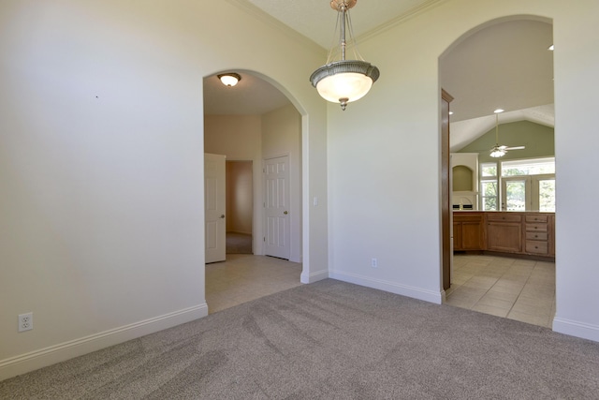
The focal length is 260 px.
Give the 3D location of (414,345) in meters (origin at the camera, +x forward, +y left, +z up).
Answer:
(2.07, -0.91, -1.15)

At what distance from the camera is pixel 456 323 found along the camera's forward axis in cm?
244

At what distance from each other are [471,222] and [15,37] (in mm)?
7217

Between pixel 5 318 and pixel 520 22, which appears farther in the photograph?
pixel 520 22

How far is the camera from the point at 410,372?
174 cm

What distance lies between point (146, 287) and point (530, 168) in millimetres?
10757

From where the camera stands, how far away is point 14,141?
1753mm

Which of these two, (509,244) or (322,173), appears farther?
(509,244)

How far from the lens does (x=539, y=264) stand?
15.9 feet

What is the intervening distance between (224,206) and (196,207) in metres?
2.92

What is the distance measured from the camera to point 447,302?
301cm

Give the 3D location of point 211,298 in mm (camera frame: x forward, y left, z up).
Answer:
(3107, 1054, -1171)

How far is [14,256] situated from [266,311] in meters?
2.00

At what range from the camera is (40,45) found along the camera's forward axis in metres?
1.85

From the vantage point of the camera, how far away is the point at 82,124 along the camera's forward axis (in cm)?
200

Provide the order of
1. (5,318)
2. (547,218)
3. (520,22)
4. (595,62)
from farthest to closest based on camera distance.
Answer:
(547,218)
(520,22)
(595,62)
(5,318)

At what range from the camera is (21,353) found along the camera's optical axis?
5.82 feet

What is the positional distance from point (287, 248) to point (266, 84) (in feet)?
10.3

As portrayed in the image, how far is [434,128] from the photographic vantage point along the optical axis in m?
2.95

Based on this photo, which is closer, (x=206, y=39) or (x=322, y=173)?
(x=206, y=39)

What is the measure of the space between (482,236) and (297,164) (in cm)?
439

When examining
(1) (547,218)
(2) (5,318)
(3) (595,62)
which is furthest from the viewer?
(1) (547,218)

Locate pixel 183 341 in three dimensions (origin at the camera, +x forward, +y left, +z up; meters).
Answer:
(2.15, 0.95, -1.16)
